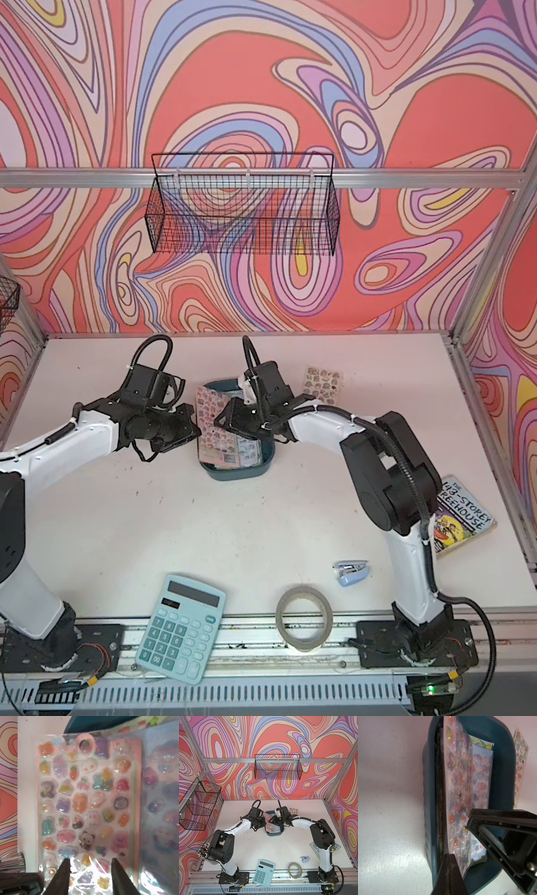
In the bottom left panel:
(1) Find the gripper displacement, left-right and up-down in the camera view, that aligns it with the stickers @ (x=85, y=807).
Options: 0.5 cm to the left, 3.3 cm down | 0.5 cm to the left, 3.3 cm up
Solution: 0.5 cm to the left, 3.3 cm up
